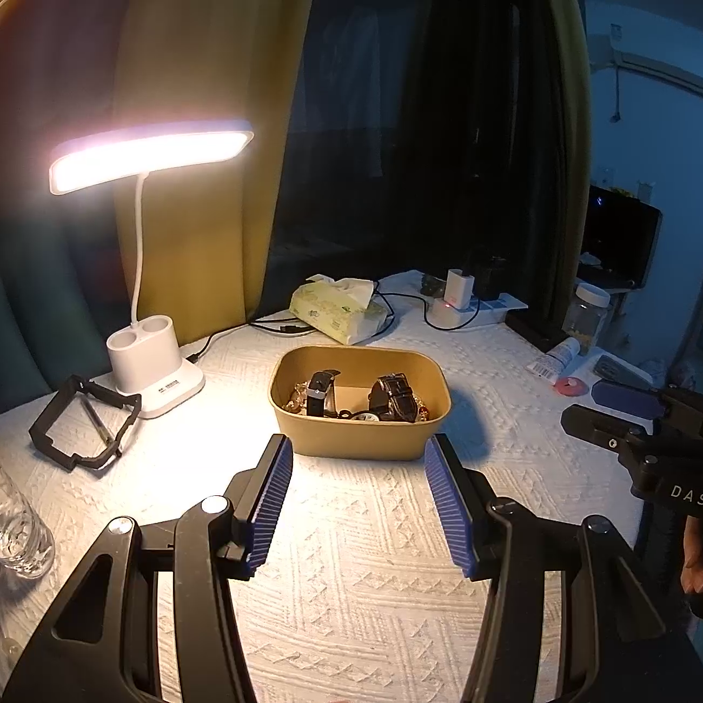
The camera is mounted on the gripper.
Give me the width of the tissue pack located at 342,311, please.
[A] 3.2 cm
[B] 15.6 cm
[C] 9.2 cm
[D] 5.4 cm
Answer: C
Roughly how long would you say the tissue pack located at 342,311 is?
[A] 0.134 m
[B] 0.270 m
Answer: A
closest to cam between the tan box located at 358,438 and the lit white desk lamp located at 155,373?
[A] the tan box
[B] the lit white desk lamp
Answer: A
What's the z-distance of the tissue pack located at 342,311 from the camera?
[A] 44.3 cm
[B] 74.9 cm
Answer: A
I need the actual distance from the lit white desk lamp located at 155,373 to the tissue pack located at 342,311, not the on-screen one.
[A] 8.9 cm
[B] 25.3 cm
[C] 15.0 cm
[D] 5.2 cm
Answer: B
